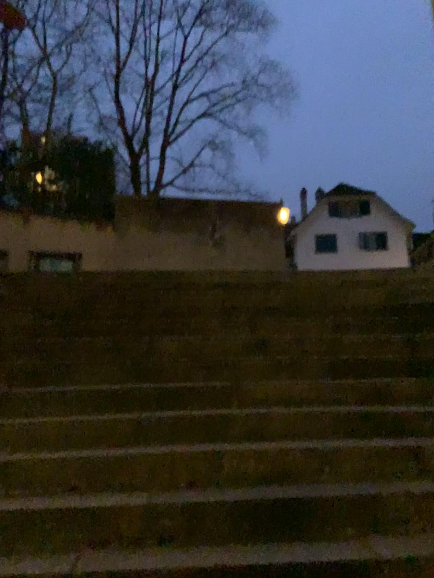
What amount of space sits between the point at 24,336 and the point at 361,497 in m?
2.90

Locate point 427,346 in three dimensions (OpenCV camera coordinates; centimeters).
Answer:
(156, 42, 406)

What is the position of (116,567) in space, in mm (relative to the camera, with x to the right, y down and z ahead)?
(-399, 1113, 2214)

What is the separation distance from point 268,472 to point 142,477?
2.11 ft

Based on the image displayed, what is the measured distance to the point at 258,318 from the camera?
4.91 m

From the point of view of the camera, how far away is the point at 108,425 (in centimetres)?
323

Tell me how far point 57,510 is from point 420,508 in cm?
170

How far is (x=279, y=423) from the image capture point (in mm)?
3292

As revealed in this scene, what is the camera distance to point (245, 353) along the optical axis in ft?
13.9

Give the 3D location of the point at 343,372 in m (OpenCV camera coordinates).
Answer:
(0.88, 0.58, 3.86)

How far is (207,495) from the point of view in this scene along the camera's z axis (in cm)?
261

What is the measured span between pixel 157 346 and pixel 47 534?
6.54 ft

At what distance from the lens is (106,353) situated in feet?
13.6

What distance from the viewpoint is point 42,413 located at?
3.35 m

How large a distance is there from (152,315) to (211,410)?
1687mm

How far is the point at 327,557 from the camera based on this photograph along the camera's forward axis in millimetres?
2283

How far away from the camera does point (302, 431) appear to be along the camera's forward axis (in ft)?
10.5
